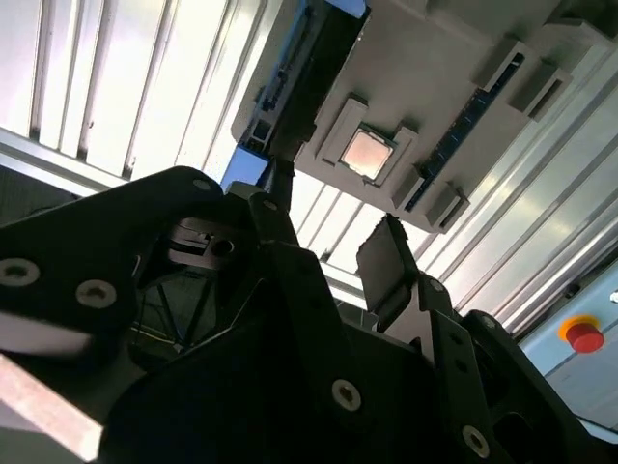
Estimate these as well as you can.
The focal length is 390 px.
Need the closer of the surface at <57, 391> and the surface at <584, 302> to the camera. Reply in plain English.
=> That's the surface at <57, 391>.
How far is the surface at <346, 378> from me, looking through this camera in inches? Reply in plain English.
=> Its depth is about 2.6 inches.
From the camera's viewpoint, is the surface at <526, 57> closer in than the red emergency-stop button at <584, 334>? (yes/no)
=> yes
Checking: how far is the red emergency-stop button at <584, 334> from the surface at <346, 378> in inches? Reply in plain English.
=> It comes to 15.6 inches.
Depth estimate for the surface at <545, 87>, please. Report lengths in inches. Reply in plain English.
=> Around 10.5 inches.
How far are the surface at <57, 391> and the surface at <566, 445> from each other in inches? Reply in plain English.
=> approx 3.9 inches
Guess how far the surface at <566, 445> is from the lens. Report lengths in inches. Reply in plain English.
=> Looks like 3.2 inches.
